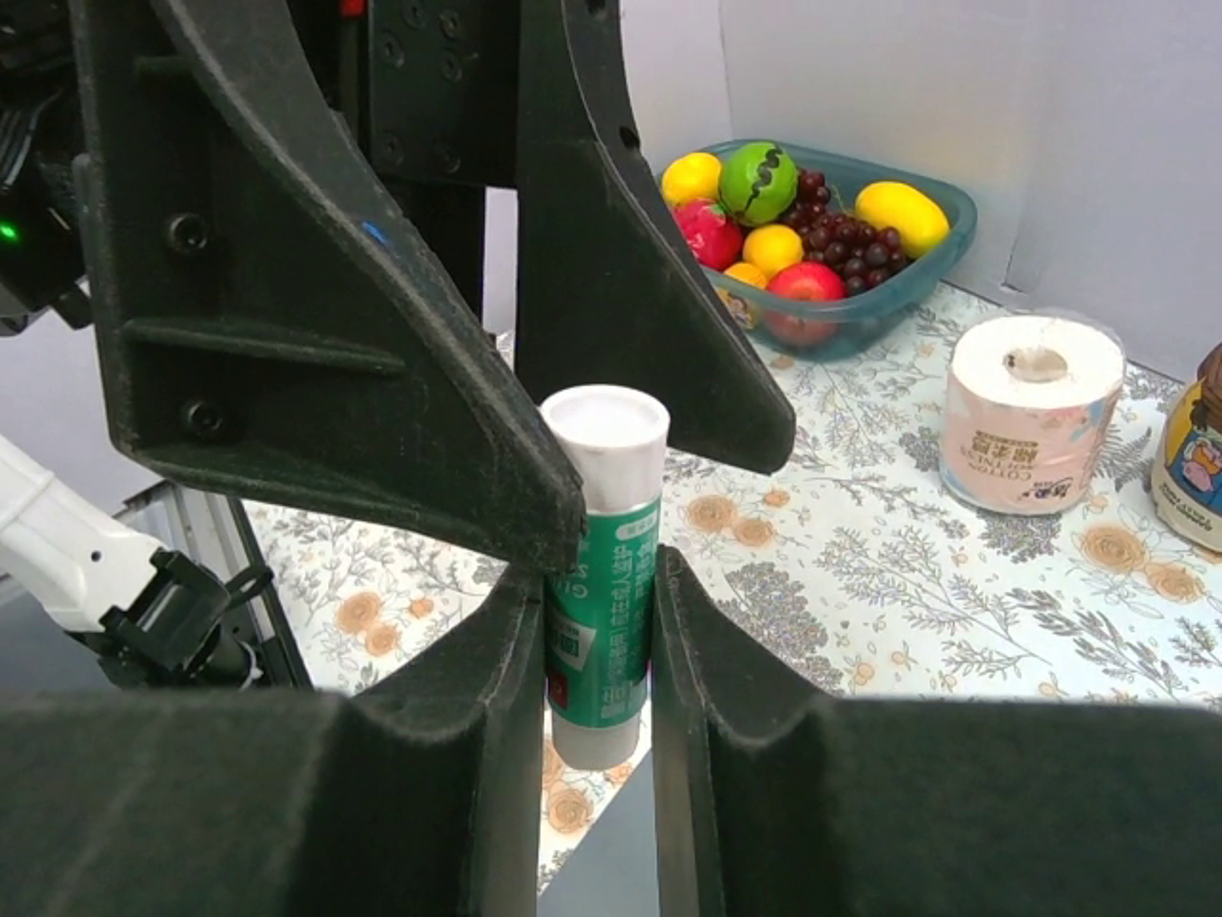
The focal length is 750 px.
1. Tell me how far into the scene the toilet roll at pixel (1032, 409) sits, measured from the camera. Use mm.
roughly 485 mm
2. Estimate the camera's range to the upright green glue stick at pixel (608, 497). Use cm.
roughly 11.0 cm
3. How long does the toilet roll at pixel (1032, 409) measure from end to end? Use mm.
roughly 149 mm
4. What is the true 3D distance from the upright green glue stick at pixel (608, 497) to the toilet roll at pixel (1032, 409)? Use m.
roughly 0.467 m
